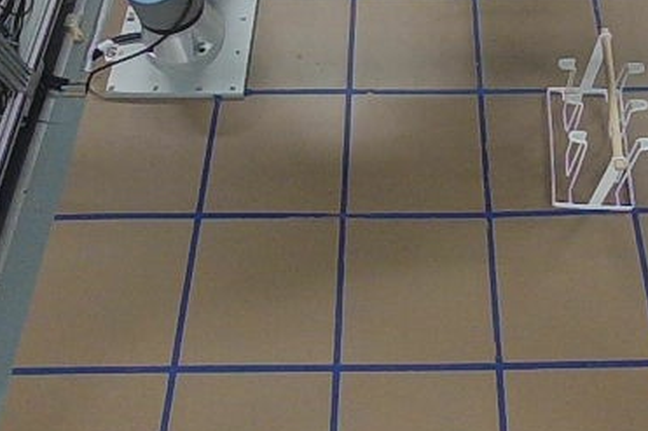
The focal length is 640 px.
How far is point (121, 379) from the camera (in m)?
0.936
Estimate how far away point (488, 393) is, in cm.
92.7
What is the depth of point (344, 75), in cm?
119.9
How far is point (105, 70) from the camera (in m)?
1.196
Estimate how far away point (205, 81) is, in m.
1.180
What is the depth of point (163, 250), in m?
1.032
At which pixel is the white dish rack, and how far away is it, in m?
(596, 156), 1.107 m
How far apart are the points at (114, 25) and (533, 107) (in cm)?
81.7
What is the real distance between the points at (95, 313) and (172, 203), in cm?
19.9
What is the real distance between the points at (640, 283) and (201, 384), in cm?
67.6
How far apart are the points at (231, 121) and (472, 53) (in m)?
0.462
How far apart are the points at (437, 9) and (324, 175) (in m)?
0.411
